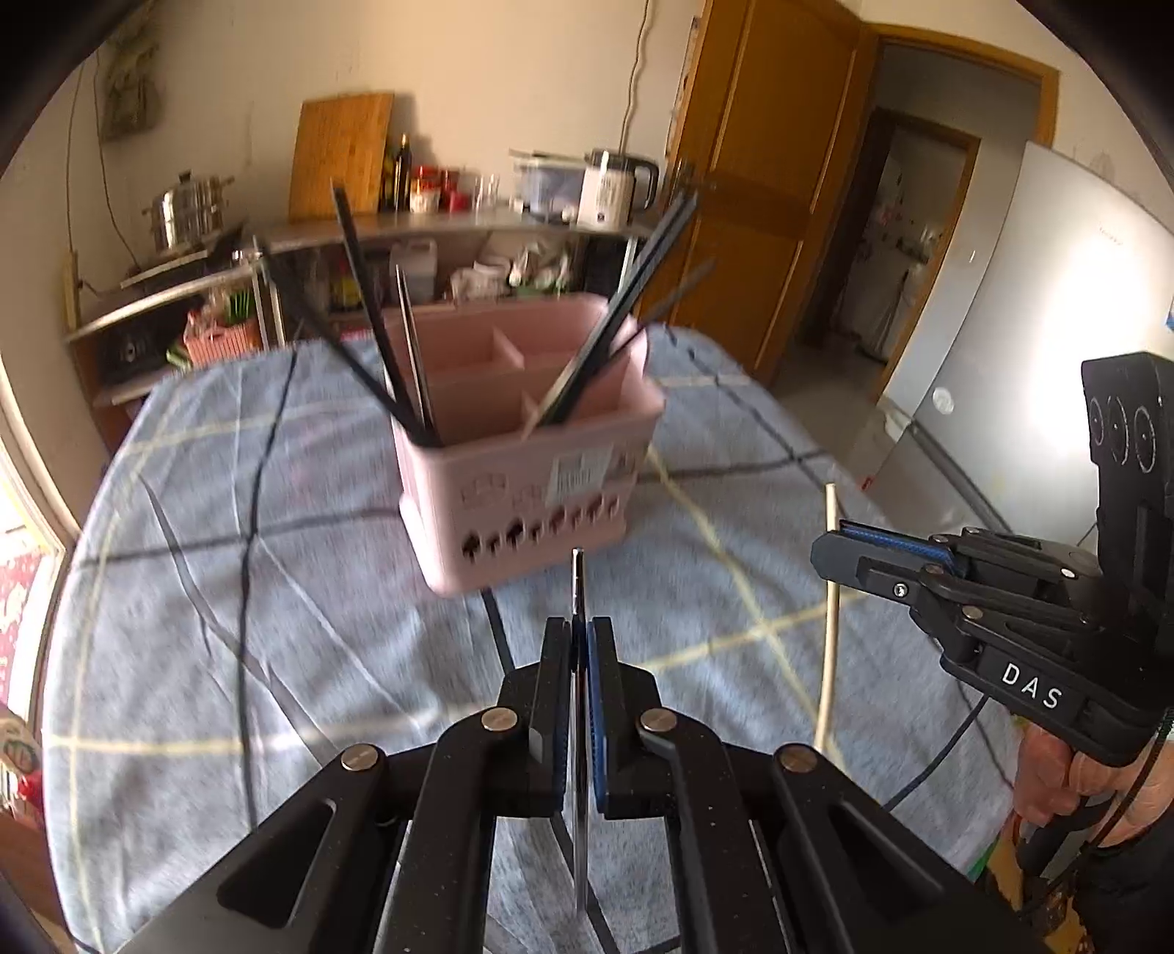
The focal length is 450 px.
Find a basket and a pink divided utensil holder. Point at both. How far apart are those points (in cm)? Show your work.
Basket: pixel (213, 346), depth ≈ 85.5 cm
Pink divided utensil holder: pixel (495, 505), depth ≈ 24.1 cm
Difference in the image plane ≈ 105.6 cm
Depth difference = 85.5 - 24.1 = 61.4 cm
Distance = √(difference in the image plane² + depth difference²) = √(105.6² + 61.4²) = 122.2 cm
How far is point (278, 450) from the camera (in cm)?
32.6
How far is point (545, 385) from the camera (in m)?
0.25
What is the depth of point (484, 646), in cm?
24.9
